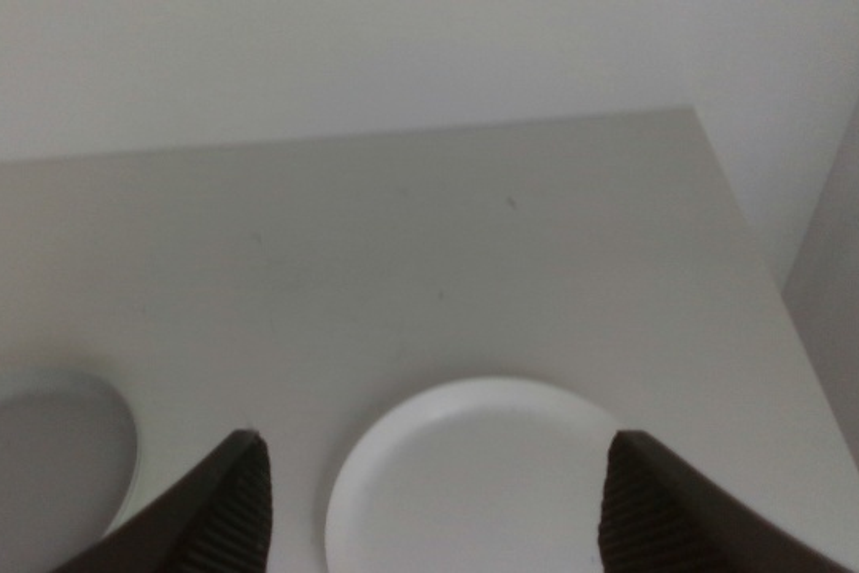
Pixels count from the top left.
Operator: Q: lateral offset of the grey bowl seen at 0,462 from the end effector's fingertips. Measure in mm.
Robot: Left by 254 millimetres
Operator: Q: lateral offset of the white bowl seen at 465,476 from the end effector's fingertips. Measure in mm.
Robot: Right by 32 millimetres
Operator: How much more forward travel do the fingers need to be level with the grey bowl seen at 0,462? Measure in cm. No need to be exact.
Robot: Approximately 28 centimetres
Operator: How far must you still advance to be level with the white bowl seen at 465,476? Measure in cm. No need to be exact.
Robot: Approximately 24 centimetres
